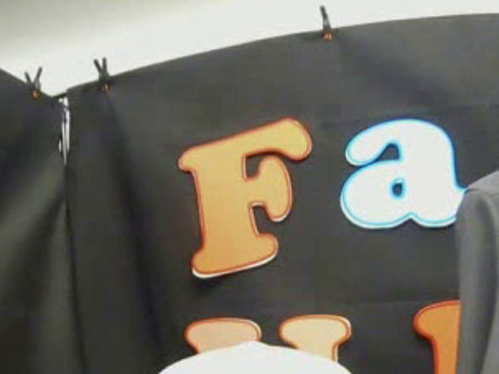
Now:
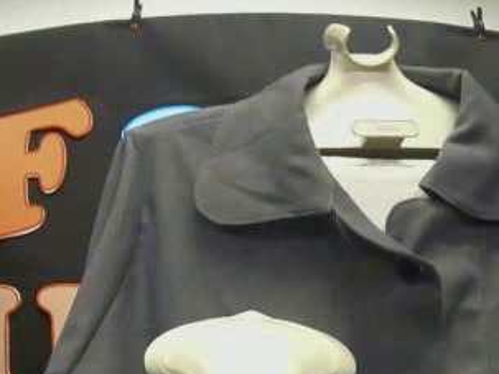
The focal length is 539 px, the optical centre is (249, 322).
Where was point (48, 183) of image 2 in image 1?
[275, 211]
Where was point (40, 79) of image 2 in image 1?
[239, 101]
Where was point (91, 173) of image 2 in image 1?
[320, 199]
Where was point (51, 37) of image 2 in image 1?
[239, 55]
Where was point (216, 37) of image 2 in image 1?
[416, 43]
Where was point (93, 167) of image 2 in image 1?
[321, 191]
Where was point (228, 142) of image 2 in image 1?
out of view
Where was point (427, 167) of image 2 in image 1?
out of view
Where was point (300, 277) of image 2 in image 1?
out of view
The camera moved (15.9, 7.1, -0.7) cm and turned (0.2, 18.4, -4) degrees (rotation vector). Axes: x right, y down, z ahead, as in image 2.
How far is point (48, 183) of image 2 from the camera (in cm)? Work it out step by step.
In image 1: (275, 211)
Lens distortion: too large to triangulate
Depth: about 106.2 cm
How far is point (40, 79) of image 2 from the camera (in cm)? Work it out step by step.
In image 1: (239, 101)
Lens distortion: too large to triangulate
Depth: about 109.6 cm
